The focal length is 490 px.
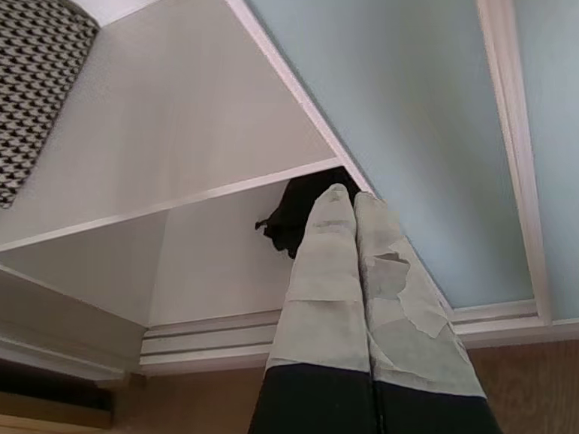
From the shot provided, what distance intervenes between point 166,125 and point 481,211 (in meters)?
0.49

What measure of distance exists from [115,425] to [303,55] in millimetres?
1161

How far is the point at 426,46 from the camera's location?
1.104 feet

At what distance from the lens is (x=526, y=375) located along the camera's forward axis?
2.864ft

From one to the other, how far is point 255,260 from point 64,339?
0.45m

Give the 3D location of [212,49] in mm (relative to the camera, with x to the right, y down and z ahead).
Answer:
(-126, -275, 805)

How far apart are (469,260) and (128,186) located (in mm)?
508

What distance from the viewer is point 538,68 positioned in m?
0.32

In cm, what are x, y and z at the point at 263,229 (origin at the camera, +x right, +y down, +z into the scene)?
(-6.4, 3.1, 121.3)

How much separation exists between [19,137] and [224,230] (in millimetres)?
547

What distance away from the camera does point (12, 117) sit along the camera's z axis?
2.763ft

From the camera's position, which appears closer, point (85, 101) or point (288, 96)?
point (288, 96)

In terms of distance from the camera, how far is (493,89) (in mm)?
367

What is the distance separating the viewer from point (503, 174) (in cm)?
46.3

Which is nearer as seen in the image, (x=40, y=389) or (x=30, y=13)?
(x=30, y=13)

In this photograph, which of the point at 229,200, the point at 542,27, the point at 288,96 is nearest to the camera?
the point at 542,27

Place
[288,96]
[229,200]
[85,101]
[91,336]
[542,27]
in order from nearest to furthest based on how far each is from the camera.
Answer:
[542,27], [288,96], [85,101], [91,336], [229,200]

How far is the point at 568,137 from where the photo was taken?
0.38m

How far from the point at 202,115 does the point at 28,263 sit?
502 mm

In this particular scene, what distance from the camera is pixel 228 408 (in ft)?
3.62

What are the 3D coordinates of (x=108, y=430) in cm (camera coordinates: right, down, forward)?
(-45.7, 54.0, 121.2)

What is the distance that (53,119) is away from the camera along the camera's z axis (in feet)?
2.96

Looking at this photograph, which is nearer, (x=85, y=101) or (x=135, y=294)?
(x=85, y=101)
